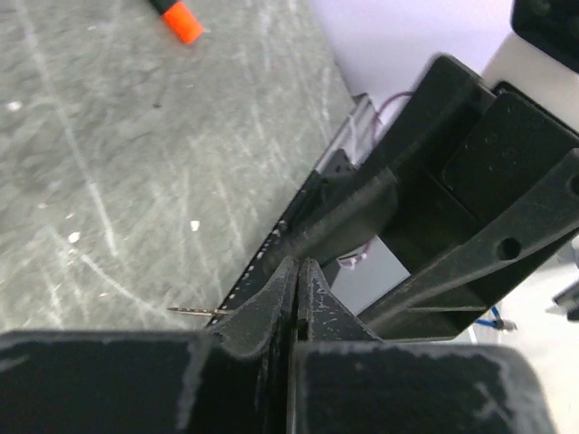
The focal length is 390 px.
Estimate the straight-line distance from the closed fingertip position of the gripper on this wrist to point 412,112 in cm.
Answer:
8.3

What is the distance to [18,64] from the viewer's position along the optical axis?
0.280 metres

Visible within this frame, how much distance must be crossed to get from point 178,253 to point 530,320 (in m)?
1.197

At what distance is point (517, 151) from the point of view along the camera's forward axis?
0.155 m

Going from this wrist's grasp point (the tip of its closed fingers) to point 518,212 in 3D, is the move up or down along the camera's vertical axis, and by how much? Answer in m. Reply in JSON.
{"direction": "up", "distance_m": 0.020}

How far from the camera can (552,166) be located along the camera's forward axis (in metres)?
0.146

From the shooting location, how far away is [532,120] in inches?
5.85

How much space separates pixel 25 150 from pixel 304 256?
219mm

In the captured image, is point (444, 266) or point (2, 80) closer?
point (444, 266)

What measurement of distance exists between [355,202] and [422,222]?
4.6 cm

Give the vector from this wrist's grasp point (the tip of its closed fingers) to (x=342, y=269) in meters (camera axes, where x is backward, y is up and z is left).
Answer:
(-0.410, -0.058, -0.072)

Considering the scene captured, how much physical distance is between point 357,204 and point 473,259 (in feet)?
0.172

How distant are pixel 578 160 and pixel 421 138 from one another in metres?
0.059

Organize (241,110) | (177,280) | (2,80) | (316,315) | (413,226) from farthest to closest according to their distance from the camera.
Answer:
(241,110) > (177,280) > (2,80) > (413,226) > (316,315)

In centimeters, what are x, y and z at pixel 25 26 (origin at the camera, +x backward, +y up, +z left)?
(-28.8, 13.4, 18.5)

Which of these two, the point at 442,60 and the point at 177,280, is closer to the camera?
the point at 442,60

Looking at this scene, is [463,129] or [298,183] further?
[298,183]

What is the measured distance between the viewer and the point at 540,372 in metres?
1.313

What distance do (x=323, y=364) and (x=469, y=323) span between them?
17.3 cm

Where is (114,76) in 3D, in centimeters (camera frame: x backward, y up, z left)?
(-33.4, 11.7, 14.5)

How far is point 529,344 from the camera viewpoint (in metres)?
1.236

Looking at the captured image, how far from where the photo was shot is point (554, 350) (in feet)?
3.973

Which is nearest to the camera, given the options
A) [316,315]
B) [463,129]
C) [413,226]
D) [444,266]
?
[316,315]

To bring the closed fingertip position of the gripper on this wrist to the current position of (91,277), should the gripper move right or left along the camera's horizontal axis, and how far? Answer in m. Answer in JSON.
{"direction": "left", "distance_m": 0.148}

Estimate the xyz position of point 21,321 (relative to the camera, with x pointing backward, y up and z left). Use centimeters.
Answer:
(-25.5, -6.6, 16.8)

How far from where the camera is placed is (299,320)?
88mm

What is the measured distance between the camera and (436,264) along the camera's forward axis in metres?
0.147
